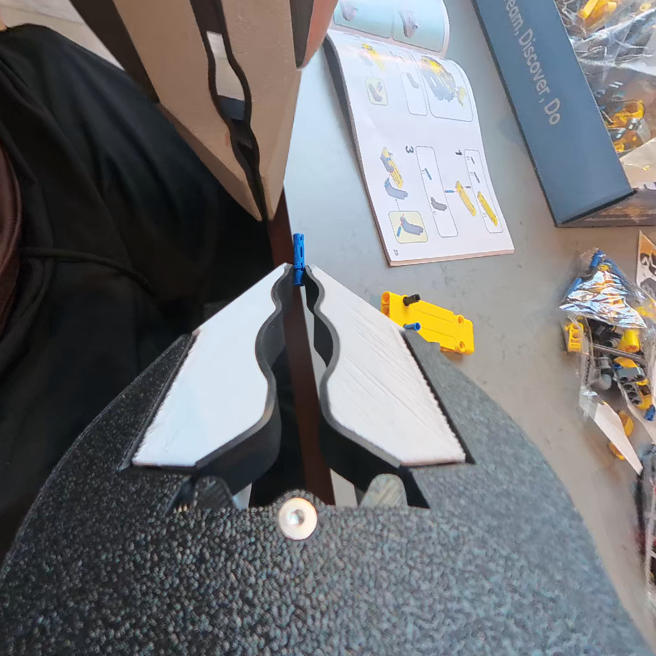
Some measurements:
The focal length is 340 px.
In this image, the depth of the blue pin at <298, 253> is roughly 6 inches.
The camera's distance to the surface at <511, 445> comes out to 3 inches.
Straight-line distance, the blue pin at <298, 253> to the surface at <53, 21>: 48 inches.
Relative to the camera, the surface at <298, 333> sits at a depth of 7 inches.
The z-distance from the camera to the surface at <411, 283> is 9 inches.
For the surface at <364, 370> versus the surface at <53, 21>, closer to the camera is the surface at <364, 370>.
